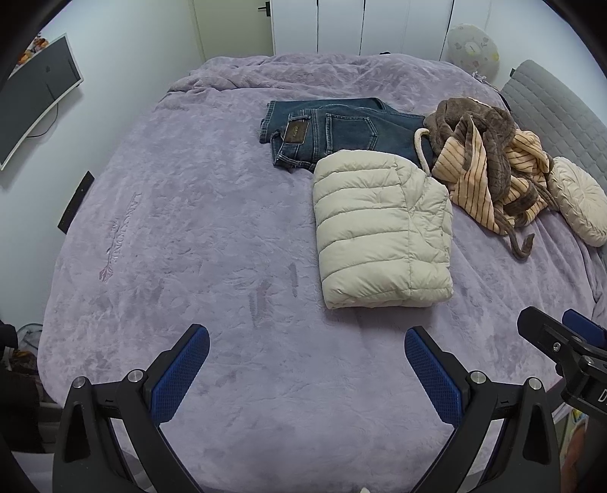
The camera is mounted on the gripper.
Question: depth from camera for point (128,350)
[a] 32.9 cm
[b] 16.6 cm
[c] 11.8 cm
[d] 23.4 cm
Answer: a

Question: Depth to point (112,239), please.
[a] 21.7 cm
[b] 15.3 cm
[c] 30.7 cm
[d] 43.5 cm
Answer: d

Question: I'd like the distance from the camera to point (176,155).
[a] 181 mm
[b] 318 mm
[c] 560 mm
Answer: c

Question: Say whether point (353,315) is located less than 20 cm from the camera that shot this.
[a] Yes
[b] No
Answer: b

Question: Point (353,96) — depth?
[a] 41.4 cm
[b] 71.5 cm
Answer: b

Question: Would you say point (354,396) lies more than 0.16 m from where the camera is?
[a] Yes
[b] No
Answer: a

